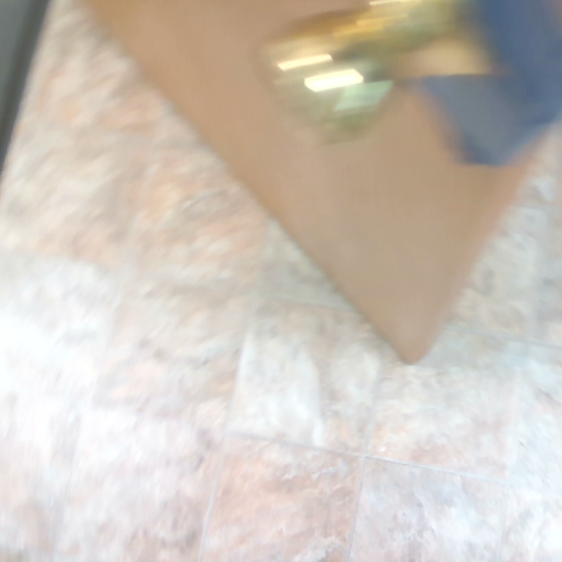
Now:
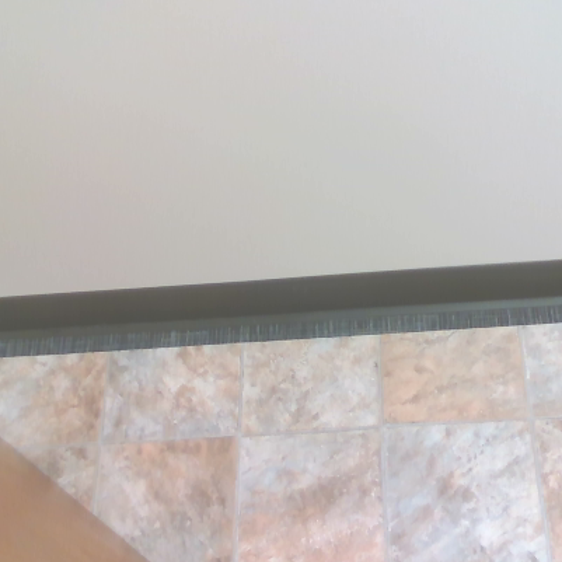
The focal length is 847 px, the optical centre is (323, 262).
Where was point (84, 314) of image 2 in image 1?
out of view
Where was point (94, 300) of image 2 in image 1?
out of view
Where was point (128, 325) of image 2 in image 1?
out of view
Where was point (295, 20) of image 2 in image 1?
out of view
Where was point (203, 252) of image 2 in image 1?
out of view
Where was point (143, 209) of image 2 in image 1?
out of view
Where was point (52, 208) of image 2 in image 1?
out of view
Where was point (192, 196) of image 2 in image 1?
out of view
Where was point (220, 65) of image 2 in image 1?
out of view
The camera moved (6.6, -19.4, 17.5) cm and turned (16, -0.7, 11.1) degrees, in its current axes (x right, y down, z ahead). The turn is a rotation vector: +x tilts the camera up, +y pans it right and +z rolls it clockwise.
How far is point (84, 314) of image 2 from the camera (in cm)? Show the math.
Same point in image 1: out of view, so can't triangulate
Depth ≈ 124.2 cm
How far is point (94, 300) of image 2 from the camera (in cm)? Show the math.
Same point in image 1: out of view, so can't triangulate
Depth ≈ 121.1 cm
